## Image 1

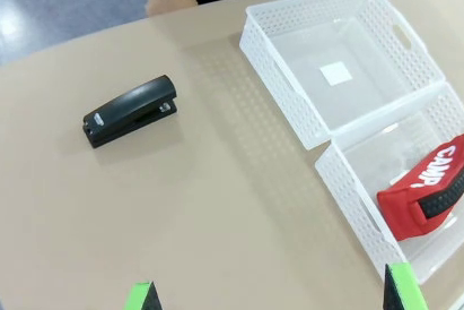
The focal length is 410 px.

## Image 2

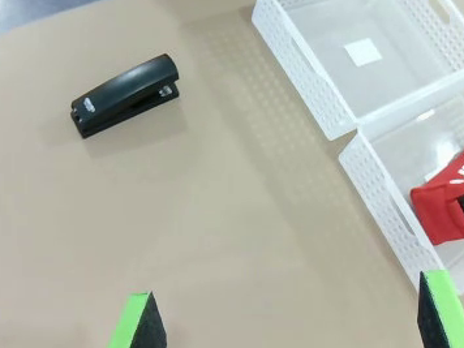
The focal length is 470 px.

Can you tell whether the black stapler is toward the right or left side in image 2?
left
